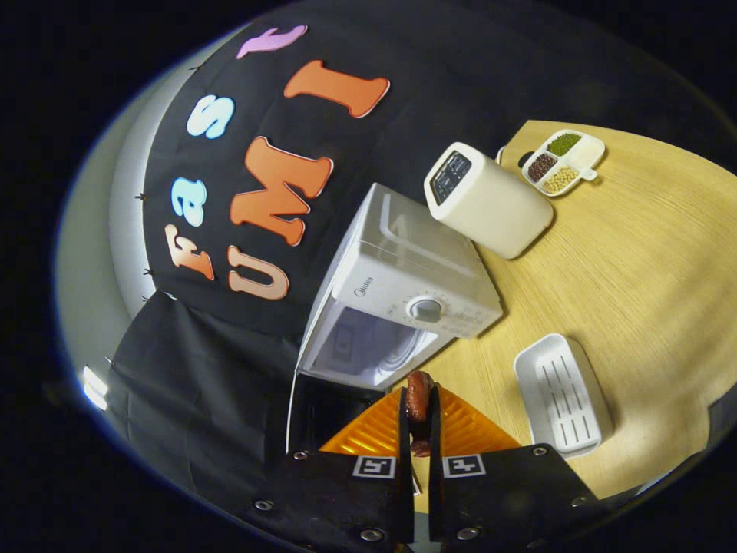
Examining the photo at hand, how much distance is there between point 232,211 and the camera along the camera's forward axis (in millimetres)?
759

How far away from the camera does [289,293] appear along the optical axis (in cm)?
103.4

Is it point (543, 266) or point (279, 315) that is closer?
point (543, 266)

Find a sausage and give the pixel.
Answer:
[420,399]

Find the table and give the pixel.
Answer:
(670, 253)

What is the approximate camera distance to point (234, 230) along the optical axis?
2.669 feet

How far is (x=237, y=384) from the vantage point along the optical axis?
3.098ft

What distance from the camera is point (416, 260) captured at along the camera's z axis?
30.9 centimetres

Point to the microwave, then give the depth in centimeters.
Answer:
[409,288], 28.8 centimeters

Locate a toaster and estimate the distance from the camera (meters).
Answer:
(490,200), 0.280 meters

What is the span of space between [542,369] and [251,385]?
1.151 meters

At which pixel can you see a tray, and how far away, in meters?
[562,394], 0.191 meters

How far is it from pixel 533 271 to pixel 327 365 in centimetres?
47.5

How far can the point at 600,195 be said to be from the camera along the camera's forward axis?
227 millimetres

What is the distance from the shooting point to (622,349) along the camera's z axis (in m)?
0.150

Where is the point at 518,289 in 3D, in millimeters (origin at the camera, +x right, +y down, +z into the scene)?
(224, 21, 330)

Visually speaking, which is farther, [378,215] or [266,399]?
[266,399]

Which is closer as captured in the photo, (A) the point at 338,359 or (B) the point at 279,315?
(A) the point at 338,359

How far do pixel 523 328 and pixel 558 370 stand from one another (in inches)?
3.76

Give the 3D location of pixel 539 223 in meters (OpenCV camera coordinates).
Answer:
(0.235, -0.091, 0.288)

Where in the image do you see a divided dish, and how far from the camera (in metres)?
(564, 162), 0.292 metres

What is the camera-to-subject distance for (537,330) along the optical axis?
273 millimetres

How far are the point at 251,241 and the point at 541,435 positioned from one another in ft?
3.209
